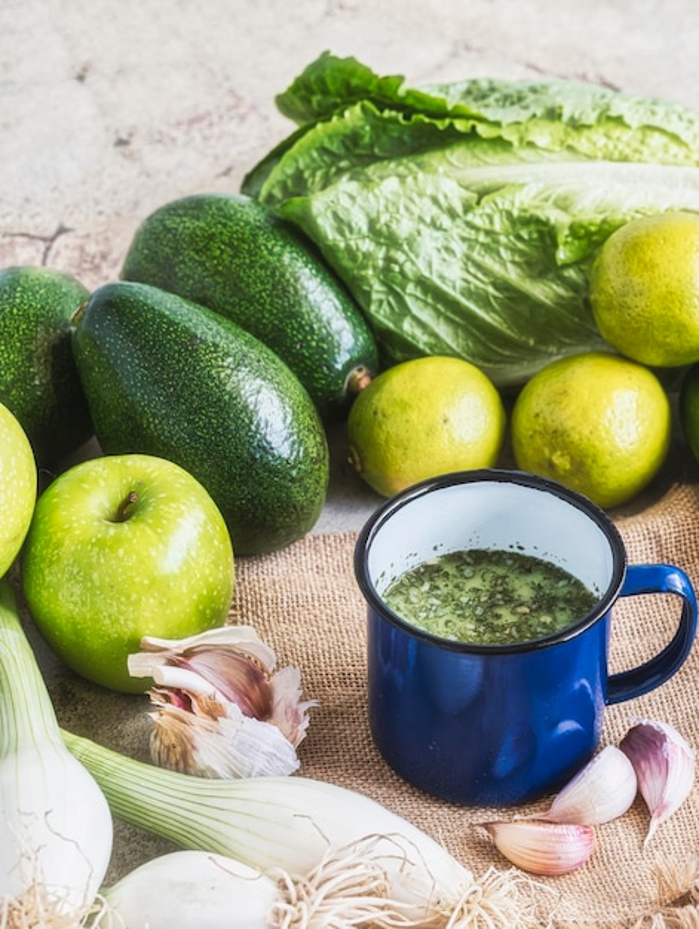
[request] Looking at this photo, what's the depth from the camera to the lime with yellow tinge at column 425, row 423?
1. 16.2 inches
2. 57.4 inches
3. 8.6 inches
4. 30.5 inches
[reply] 4
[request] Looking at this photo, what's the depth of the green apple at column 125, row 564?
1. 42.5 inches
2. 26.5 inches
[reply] 2
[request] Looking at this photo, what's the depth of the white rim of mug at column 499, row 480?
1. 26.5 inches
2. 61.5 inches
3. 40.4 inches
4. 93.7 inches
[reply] 1
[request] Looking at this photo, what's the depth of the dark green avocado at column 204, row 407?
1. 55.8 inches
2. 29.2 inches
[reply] 2
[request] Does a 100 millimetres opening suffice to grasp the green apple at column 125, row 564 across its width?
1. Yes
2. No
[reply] 1
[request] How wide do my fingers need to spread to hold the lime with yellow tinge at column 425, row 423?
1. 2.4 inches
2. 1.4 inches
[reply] 1
